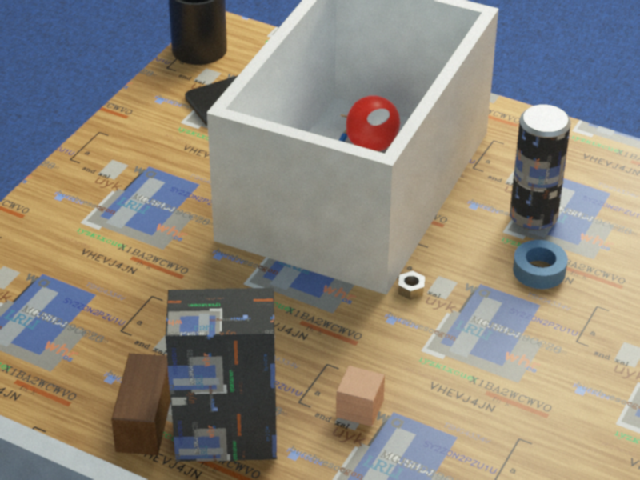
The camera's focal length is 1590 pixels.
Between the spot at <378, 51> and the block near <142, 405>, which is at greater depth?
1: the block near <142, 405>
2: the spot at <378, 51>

2: the spot at <378, 51>

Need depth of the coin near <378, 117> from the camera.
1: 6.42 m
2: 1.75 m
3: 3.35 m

2: 1.75 m

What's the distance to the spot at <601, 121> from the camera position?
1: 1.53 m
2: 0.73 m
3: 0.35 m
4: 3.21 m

4: 3.21 m

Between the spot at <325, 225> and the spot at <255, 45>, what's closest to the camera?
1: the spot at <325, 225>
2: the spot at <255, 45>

1: the spot at <325, 225>

